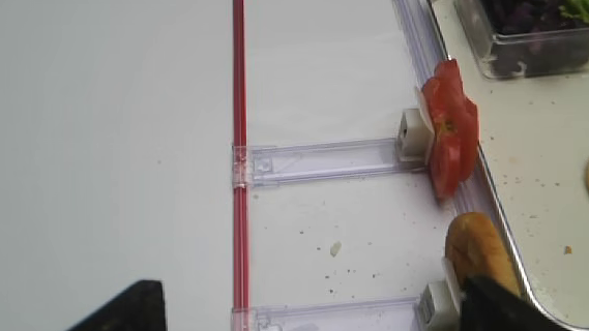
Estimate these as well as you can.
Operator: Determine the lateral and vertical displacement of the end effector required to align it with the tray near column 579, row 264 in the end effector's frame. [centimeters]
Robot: 18.6 centimeters to the right / 10.1 centimeters down
